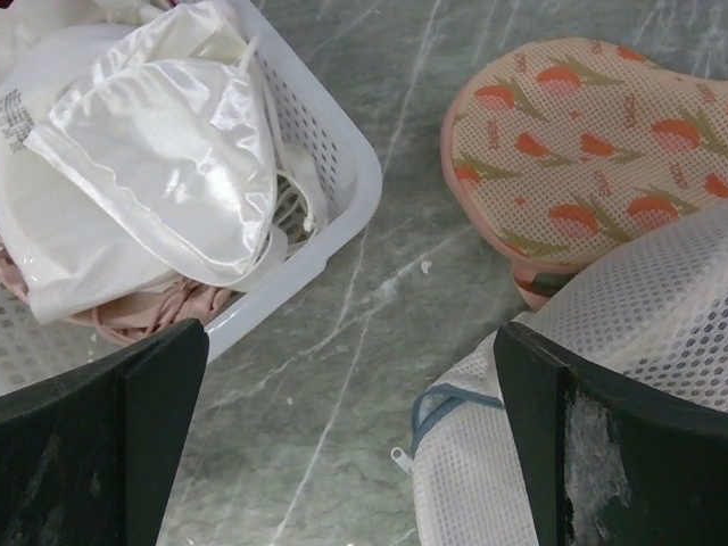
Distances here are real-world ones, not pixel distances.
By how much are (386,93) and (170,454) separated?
1.111ft

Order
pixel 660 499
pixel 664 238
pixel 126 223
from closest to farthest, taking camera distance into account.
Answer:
1. pixel 660 499
2. pixel 664 238
3. pixel 126 223

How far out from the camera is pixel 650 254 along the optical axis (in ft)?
0.75

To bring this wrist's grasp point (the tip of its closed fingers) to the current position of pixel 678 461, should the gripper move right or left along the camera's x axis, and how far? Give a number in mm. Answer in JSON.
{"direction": "right", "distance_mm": 44}

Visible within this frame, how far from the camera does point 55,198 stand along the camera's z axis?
0.32 m

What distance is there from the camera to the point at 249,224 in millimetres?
320

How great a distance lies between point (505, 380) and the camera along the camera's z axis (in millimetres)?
138

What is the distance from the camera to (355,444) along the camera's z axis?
35.5 centimetres

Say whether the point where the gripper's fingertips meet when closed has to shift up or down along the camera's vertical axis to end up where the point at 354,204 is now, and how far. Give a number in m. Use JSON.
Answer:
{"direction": "up", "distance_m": 0.056}

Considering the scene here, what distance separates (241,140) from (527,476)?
0.25 m

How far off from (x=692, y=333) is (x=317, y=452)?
0.26 m

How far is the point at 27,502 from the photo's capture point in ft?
0.24

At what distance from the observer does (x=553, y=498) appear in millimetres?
103

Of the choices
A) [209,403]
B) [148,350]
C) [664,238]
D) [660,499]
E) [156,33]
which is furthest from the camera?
[209,403]

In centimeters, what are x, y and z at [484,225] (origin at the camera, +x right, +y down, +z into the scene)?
(7.8, -3.1, 31.9)

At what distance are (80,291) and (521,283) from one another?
0.961ft

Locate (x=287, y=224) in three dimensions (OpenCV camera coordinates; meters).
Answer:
(-0.052, -0.033, 0.336)

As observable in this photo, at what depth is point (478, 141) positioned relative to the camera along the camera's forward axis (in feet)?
1.08

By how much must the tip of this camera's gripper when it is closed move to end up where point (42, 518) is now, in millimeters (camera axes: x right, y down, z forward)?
(-45, 20, -73)

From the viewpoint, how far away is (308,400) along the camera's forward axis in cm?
36.4

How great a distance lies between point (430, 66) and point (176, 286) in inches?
10.20

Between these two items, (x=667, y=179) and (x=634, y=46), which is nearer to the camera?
(x=667, y=179)

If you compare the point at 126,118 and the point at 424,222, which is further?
the point at 424,222

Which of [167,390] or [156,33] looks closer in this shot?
[167,390]

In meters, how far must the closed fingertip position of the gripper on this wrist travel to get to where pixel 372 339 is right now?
0.22

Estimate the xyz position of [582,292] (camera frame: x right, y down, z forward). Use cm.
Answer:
(10.7, 1.0, 23.9)

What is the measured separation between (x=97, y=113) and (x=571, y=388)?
1.047 feet
